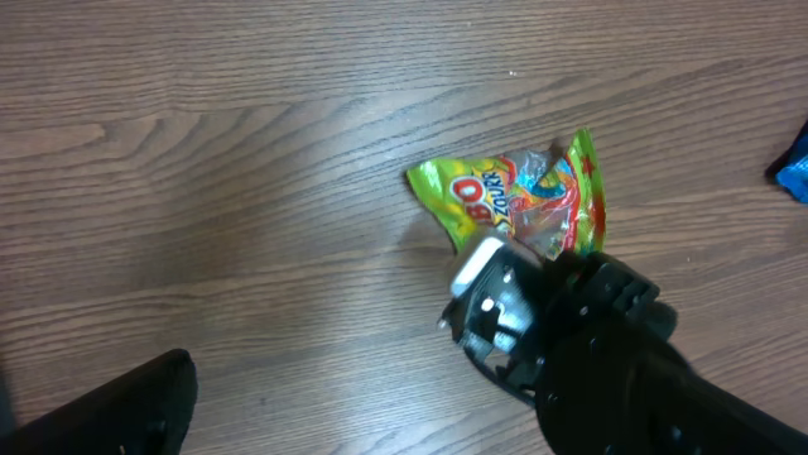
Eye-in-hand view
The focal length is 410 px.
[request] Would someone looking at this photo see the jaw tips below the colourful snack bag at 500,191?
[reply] Yes.
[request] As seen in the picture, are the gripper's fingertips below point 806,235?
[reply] Yes.
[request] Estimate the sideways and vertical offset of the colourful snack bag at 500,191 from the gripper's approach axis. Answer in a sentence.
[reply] Go 7.8 centimetres right and 5.0 centimetres down.
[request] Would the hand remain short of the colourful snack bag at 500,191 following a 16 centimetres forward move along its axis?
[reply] Yes
